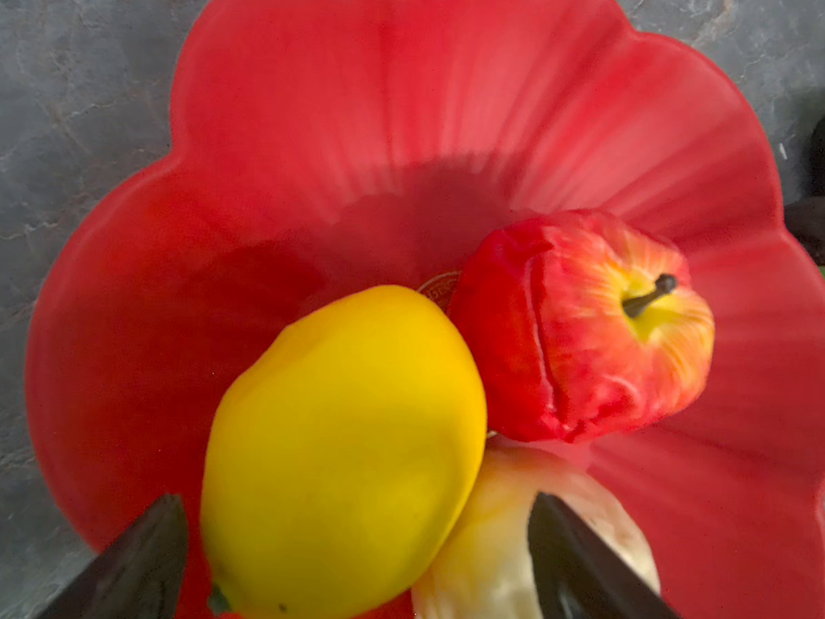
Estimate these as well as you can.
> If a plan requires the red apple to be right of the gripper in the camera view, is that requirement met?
yes
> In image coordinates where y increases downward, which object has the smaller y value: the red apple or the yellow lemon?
the red apple
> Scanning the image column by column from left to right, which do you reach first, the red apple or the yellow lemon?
the yellow lemon
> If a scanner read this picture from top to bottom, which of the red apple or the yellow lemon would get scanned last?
the yellow lemon
